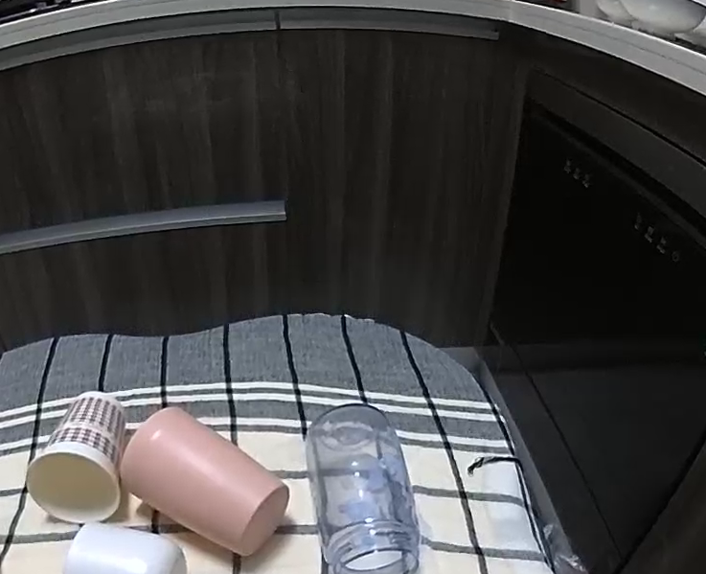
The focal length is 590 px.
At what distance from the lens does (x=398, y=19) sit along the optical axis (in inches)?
35.51

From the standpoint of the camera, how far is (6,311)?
1.030 m

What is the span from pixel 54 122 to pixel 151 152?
177 millimetres

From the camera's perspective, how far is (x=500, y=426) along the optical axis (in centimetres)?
51.0

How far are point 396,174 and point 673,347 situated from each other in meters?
0.578

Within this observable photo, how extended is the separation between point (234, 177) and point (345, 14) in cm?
34.1

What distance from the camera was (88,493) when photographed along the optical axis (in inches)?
14.95

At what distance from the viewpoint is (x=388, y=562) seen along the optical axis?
0.355 meters

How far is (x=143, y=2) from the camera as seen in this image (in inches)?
31.35

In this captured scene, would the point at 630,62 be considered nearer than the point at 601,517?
Yes

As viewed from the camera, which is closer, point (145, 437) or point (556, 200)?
point (145, 437)

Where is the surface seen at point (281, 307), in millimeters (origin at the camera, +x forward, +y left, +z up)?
(1148, 139, -39)

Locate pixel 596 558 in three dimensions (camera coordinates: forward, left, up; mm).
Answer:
(764, -378, -373)

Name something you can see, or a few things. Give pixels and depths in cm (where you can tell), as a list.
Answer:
- pink cup (202, 481): 36.5 cm
- clear cup (363, 510)

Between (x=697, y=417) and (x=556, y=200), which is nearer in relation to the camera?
(x=697, y=417)

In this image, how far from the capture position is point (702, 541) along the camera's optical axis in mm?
537

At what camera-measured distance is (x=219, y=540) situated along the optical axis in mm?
360

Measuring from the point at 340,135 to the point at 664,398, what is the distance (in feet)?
2.130
